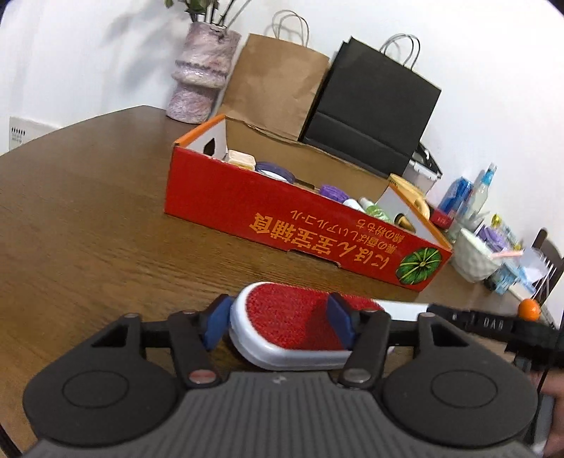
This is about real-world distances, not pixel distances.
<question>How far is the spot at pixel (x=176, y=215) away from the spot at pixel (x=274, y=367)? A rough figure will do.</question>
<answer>Close to 17 centimetres.</answer>
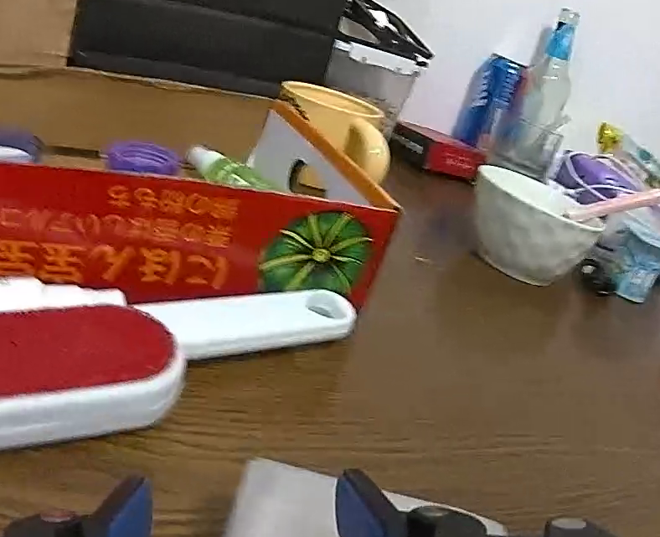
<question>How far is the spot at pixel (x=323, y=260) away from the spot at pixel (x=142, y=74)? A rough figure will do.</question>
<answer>Close to 36 centimetres.</answer>
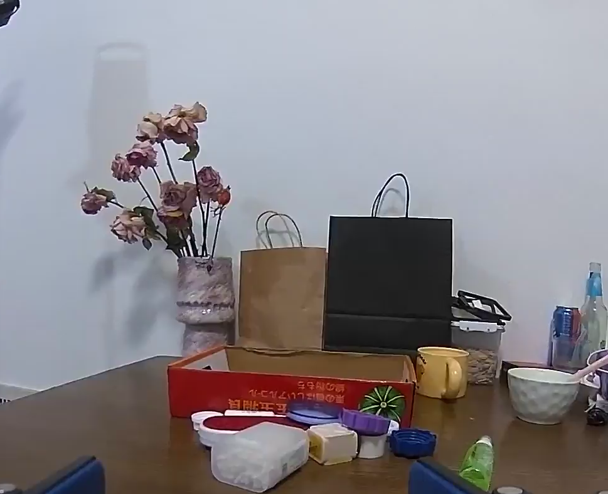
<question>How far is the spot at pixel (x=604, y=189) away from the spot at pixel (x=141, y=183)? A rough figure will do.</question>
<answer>Close to 112 centimetres.</answer>
